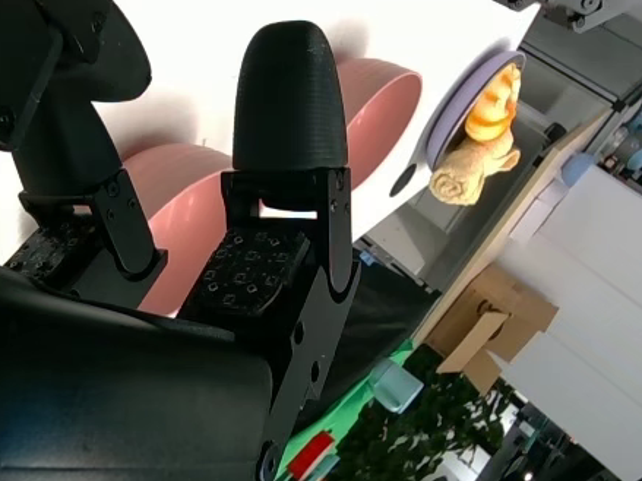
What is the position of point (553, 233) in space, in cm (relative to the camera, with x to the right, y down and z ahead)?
(87.4, -2.9, 222.5)

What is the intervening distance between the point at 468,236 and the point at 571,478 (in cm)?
282.6

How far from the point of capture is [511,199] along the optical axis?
1868 mm

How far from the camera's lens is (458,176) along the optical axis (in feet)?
2.35

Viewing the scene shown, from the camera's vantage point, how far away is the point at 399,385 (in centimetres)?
115.8

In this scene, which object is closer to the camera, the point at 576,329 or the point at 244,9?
the point at 244,9

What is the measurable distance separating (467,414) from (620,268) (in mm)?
2119

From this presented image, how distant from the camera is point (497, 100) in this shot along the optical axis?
0.72 metres

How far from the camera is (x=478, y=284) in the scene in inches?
92.97

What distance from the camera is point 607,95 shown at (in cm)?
180.6

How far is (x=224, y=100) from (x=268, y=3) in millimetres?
70

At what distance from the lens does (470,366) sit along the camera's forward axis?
2486mm

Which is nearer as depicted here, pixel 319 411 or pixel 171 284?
pixel 171 284

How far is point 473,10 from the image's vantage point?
2.245 ft

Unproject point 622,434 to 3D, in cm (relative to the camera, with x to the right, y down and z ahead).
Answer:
(120.4, 77.8, 238.8)

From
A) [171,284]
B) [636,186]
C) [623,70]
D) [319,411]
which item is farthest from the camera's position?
[636,186]

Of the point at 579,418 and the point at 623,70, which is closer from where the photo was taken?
the point at 623,70

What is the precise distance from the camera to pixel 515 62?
73.5 cm

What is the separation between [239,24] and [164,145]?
8.7 centimetres

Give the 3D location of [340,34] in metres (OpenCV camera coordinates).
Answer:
(0.015, -0.167, 0.463)

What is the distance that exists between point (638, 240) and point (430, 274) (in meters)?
0.73

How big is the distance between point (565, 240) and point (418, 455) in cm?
252.1

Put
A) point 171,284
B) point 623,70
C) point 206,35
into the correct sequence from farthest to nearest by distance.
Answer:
point 623,70, point 171,284, point 206,35
